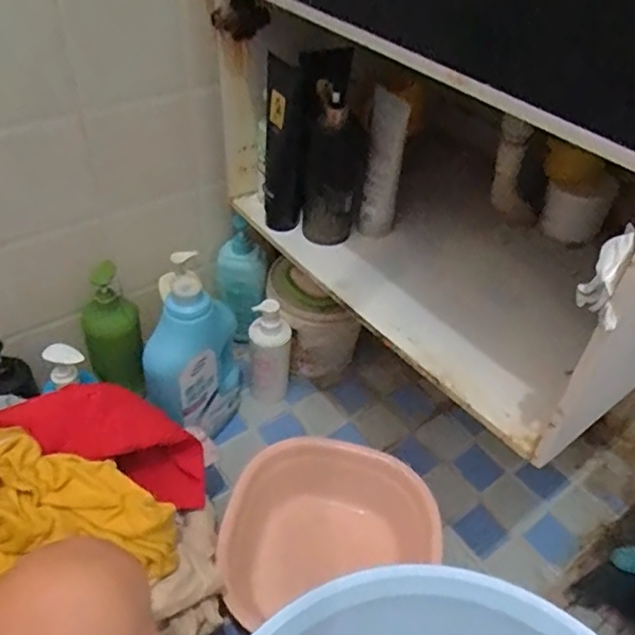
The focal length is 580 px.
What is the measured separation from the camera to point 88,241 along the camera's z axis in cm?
84.2

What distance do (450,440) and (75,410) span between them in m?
0.608

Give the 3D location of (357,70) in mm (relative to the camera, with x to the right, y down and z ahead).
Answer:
(53, -323, 754)

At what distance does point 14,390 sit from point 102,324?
157 mm

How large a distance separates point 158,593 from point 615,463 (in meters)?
0.781

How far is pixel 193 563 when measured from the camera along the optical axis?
0.647 m

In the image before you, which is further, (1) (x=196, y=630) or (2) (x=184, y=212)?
(2) (x=184, y=212)

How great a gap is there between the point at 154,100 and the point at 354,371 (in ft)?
1.883

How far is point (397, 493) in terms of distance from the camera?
82.9 cm

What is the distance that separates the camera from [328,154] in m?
0.733

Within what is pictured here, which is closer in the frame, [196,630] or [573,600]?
[196,630]

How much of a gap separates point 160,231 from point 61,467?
0.415 m

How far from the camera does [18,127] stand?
715mm

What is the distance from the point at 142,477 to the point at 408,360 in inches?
13.64

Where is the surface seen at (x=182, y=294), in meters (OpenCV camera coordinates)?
(-0.177, -0.030, 0.759)

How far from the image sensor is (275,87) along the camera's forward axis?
721mm

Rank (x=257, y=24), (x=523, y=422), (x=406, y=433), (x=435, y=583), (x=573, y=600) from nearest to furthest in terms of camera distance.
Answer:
(x=435, y=583) < (x=523, y=422) < (x=257, y=24) < (x=573, y=600) < (x=406, y=433)

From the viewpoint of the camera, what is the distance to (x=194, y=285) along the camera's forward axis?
0.758 meters

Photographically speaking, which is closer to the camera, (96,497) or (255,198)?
(96,497)

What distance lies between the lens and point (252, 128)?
80.8cm

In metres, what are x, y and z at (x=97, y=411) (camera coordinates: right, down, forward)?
(-0.268, 0.114, 0.702)

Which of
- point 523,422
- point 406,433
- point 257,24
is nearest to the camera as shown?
point 523,422

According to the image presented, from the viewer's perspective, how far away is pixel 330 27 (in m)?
0.698
